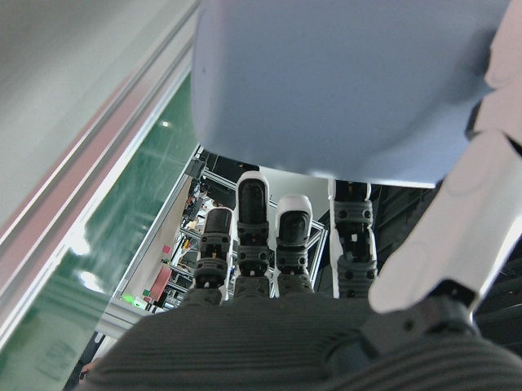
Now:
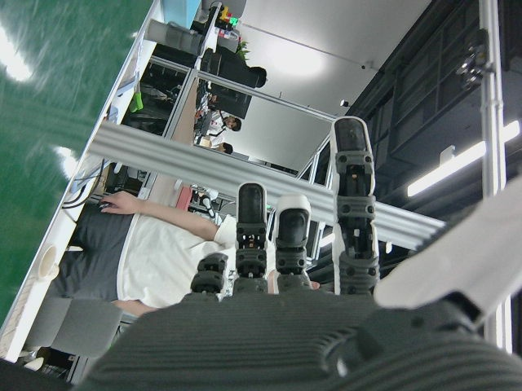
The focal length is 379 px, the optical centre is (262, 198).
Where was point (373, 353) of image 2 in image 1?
on the gripper
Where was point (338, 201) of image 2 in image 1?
moved
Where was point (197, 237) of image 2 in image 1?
hidden
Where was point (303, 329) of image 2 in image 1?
on the gripper
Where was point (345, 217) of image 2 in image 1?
moved
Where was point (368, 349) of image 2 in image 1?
on the gripper
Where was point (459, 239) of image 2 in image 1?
on the gripper
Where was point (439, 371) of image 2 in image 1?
on the gripper
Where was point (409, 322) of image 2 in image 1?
on the gripper
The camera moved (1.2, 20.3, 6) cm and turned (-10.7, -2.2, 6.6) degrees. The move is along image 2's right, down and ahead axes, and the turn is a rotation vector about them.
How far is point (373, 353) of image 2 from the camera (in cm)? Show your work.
Match in image 1: it moves with the camera, so can't triangulate
Estimated depth ≈ 7.0 cm
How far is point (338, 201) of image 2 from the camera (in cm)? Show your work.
Match in image 1: it moved, so can't triangulate
Estimated depth ≈ 17.7 cm
